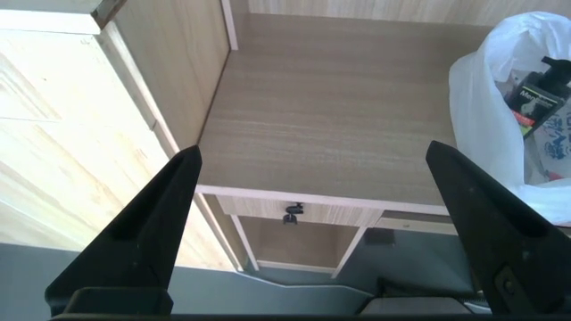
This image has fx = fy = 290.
The distance from the camera to the surface at (16, 210) is 707 mm.
The distance from the camera to the surface at (75, 206) is 620 mm.
The distance from the camera to the surface at (320, 28) is 664 mm.
The distance from the camera to the surface at (52, 133) is 393 mm.
